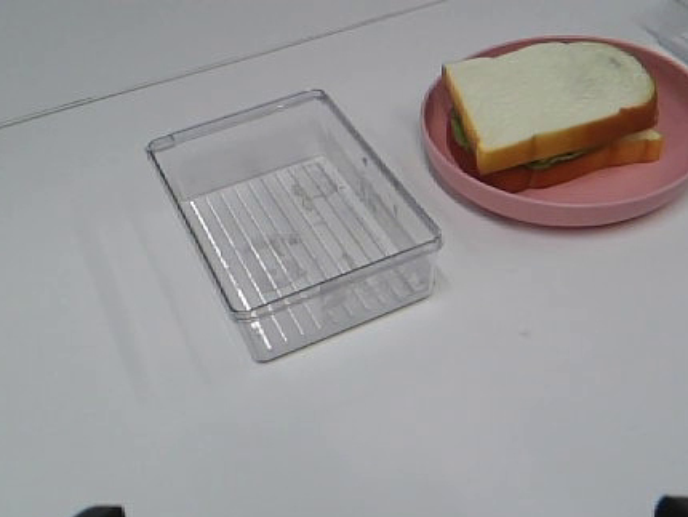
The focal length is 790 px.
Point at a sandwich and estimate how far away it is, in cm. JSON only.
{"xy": [548, 112], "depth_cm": 53.4}
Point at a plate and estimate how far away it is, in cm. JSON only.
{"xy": [608, 196], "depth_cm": 54.7}
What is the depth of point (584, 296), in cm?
49.3
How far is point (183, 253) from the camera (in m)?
0.539
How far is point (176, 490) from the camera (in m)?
0.417
